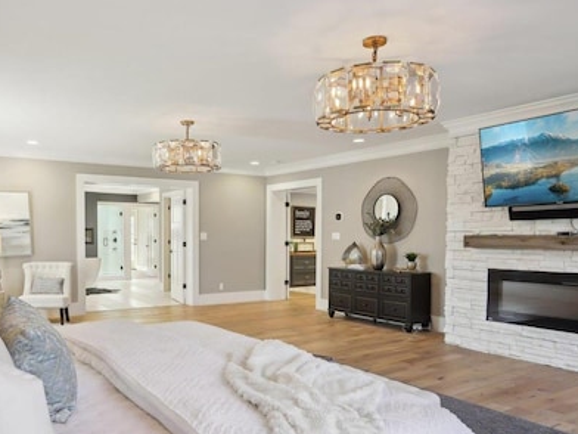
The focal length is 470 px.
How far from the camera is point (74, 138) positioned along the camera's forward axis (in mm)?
5641

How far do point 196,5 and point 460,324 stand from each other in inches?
177

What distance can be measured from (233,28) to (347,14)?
0.66 metres

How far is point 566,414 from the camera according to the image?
361 cm

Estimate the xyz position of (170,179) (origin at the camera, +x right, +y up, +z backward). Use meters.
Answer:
(-2.03, 0.64, -7.84)

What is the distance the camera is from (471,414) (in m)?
3.49

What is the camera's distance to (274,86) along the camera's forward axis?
3.96 metres

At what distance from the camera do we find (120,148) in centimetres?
633

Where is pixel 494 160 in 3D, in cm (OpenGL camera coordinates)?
(201, 56, -507)

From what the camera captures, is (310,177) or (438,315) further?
(310,177)

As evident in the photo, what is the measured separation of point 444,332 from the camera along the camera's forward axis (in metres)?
6.12

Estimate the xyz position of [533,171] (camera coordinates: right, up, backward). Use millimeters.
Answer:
(2250, 416, -4835)

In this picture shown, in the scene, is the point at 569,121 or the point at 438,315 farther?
the point at 438,315

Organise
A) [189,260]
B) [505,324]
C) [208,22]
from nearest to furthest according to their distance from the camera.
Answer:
[208,22]
[505,324]
[189,260]

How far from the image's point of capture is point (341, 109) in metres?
2.93

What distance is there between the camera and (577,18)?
3.02 meters

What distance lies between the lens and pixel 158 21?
106 inches

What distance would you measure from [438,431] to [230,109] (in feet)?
11.9

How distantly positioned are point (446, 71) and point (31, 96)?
3.45 meters

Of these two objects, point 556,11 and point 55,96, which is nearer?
point 556,11

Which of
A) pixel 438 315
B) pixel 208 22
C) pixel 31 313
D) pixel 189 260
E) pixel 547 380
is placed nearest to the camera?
pixel 31 313

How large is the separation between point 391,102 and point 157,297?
6904 mm

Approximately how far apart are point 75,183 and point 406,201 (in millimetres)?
4802
